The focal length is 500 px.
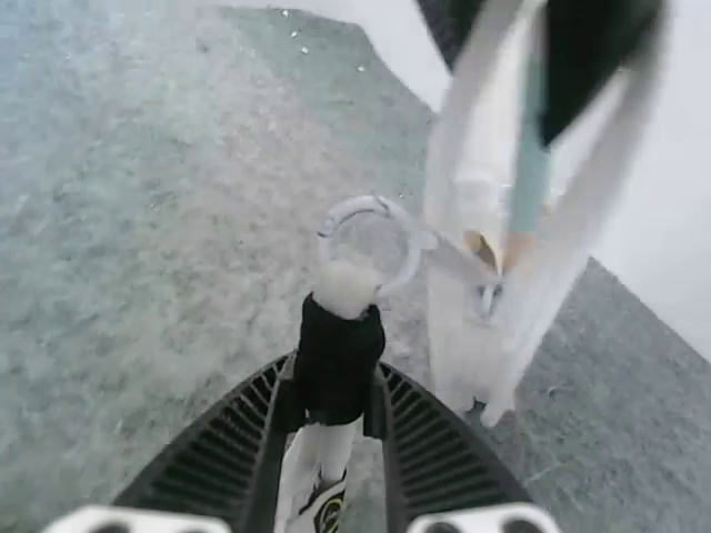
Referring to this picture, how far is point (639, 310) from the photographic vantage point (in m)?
0.373

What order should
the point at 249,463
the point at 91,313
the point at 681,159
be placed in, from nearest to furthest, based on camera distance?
the point at 249,463 < the point at 91,313 < the point at 681,159

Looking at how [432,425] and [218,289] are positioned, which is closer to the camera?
[432,425]

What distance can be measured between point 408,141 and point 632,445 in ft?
0.883

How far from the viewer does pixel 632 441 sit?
0.935ft

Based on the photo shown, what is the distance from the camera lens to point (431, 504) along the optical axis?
0.081 meters

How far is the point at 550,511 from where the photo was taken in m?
0.238

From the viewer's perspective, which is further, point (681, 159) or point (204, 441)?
point (681, 159)

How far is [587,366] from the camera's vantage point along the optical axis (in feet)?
1.025

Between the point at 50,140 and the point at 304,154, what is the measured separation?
152mm

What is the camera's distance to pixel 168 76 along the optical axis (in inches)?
14.13

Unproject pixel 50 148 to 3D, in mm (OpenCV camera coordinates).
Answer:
(-173, -65, 276)

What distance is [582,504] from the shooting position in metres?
0.247

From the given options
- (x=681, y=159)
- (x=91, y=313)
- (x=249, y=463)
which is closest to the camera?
(x=249, y=463)

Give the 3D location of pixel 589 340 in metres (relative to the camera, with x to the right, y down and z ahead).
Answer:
(0.148, 0.048, 0.330)

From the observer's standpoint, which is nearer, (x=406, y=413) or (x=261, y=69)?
(x=406, y=413)

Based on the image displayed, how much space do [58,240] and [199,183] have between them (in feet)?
0.274

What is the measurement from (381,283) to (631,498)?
225mm

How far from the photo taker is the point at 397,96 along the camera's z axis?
461 mm

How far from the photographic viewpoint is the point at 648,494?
0.867 ft

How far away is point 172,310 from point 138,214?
63 mm

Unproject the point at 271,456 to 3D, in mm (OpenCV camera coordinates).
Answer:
(-18, 37, 97)

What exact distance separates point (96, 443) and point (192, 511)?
143mm
